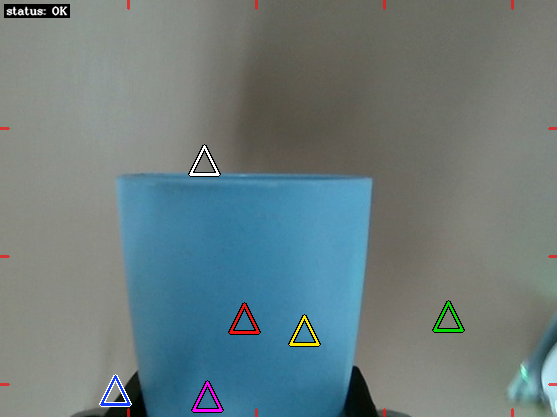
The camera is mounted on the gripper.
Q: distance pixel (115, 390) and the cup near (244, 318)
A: 15 inches.
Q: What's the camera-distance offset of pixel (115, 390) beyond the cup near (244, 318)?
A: 12 inches.
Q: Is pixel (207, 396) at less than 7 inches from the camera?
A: Yes.
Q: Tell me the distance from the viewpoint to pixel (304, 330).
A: 5 inches.
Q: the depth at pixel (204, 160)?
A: 14 inches.
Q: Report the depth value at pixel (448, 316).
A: 18 inches.
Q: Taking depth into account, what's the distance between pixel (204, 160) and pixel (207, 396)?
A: 10 inches.
